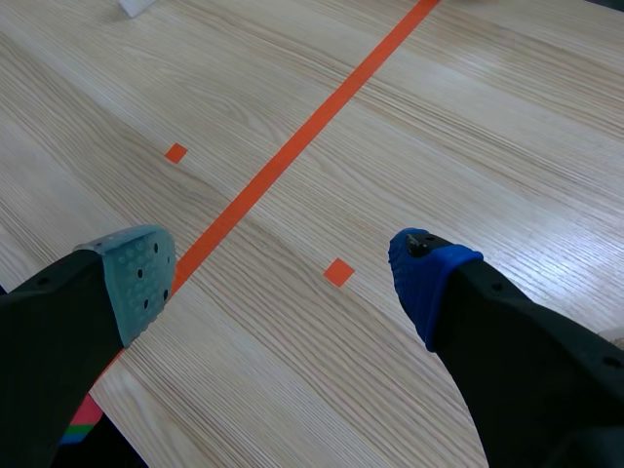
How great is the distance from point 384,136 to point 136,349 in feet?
0.99

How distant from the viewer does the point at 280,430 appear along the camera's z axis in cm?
28.7

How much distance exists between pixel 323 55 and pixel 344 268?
253 millimetres

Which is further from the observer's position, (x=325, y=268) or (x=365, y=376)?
(x=325, y=268)

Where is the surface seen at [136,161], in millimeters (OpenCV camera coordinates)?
(-196, -76, 408)

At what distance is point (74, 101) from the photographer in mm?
459

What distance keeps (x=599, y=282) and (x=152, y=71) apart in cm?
51.0

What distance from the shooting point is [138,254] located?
11.0cm

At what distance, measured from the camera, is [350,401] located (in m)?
0.29

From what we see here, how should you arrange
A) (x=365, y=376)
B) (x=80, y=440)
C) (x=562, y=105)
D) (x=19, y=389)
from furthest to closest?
(x=562, y=105), (x=80, y=440), (x=365, y=376), (x=19, y=389)

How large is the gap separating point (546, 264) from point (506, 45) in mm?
243

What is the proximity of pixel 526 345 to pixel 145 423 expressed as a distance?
319 mm

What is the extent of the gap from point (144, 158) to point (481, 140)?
345 millimetres

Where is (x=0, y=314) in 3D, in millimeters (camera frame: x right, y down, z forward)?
(-58, 15, 69)

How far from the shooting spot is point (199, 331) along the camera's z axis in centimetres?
32.6

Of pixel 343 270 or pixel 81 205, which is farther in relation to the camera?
pixel 81 205

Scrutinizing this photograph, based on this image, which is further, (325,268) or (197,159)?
(197,159)

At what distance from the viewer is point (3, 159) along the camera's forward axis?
439mm

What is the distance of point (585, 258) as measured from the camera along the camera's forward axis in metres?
0.30

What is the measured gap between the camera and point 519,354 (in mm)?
77

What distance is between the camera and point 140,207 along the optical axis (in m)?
0.39

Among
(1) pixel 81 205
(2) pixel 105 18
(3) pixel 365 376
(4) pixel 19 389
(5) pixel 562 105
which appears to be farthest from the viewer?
(2) pixel 105 18

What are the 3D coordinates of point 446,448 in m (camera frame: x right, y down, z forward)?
(0.091, 0.154, 0.267)
